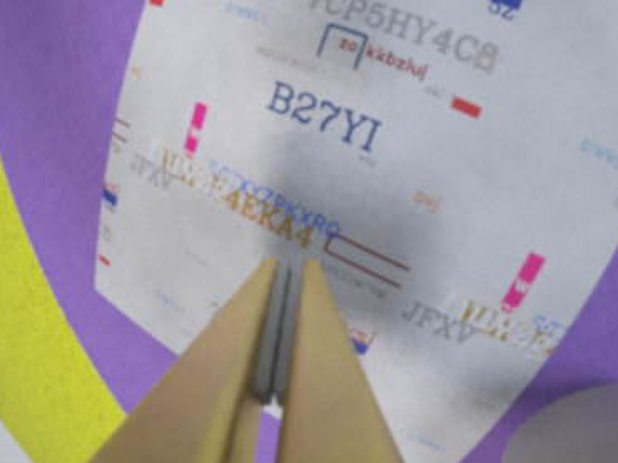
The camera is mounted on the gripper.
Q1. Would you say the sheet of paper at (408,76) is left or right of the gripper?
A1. Right

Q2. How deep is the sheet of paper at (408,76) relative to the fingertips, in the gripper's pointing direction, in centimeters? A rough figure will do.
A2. 6 centimeters

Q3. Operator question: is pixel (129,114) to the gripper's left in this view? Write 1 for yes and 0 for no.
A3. 1

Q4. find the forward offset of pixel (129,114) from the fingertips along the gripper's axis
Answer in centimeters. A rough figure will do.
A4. 9 centimeters

